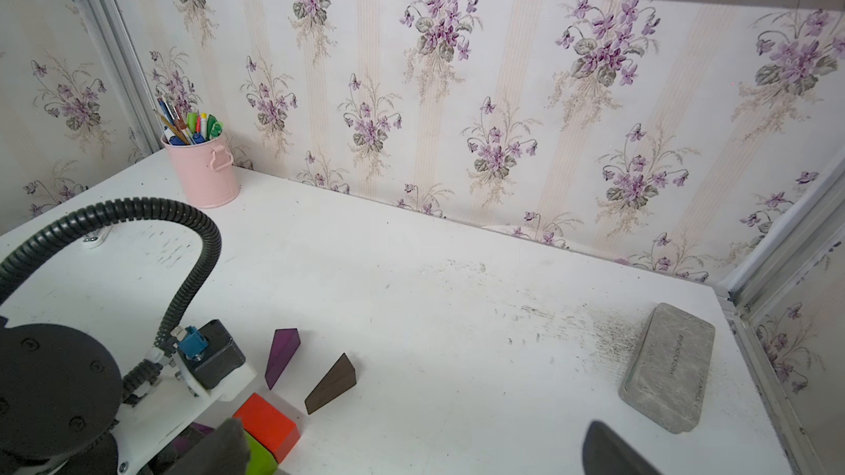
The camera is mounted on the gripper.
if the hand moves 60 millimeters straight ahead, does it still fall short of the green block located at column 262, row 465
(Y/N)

Y.

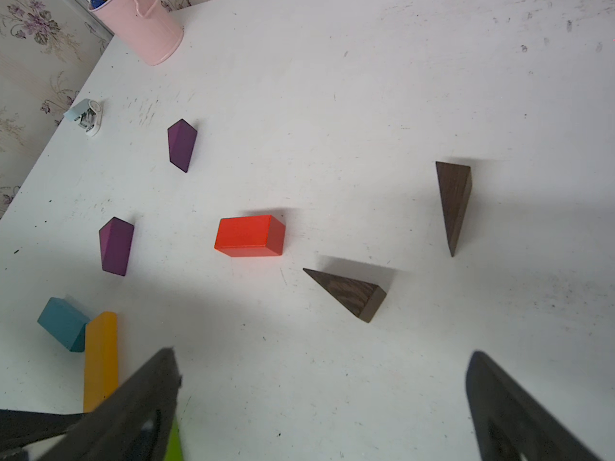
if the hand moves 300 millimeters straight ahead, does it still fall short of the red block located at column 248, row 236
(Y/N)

N.

